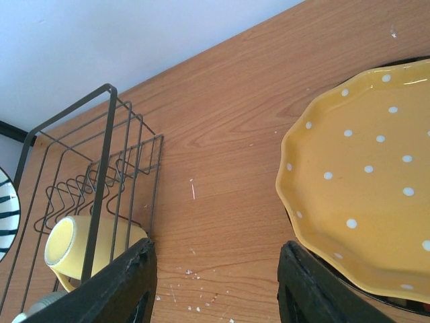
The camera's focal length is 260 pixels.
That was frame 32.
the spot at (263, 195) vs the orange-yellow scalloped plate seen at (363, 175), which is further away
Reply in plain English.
The spot at (263, 195), I'd say.
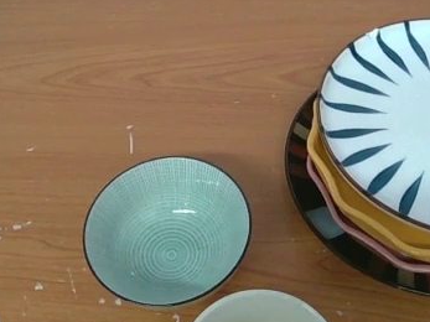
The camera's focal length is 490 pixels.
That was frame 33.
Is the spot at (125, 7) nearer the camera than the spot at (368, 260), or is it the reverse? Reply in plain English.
That's the spot at (368, 260).
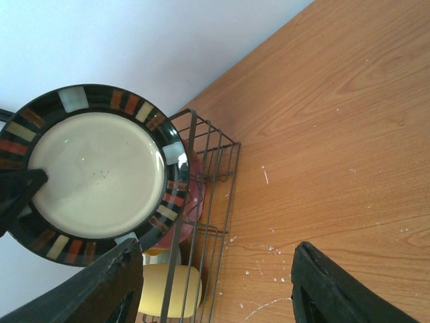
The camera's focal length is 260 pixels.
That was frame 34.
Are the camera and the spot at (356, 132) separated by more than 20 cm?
yes
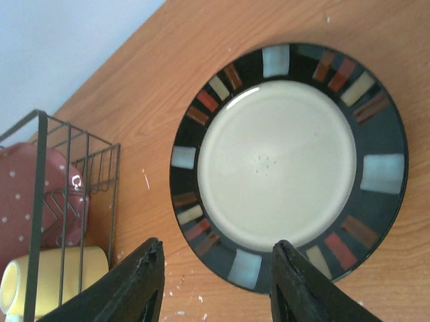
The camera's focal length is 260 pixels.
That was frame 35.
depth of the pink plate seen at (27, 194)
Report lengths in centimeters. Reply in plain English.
36.4 cm, roughly.
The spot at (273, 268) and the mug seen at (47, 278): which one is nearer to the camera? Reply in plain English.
The spot at (273, 268) is nearer the lens.
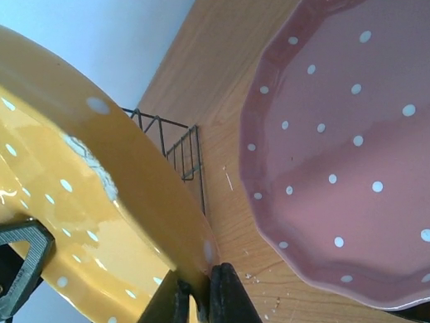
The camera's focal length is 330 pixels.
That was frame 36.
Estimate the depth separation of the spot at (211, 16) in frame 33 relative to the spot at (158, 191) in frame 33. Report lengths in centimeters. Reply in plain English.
It's 16.9 cm deeper.
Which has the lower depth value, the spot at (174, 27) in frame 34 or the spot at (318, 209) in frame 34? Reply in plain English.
Pretty sure it's the spot at (318, 209) in frame 34.
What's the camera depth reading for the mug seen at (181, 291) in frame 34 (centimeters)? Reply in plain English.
The depth is 41.1 cm.
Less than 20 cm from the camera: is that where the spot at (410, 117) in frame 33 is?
no
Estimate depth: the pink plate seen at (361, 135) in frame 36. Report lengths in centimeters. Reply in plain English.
Estimated at 20.1 cm.
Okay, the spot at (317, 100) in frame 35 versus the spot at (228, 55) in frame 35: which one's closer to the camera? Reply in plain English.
That would be the spot at (317, 100) in frame 35.
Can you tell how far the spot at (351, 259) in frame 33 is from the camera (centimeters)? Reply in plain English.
About 32.9 cm from the camera.
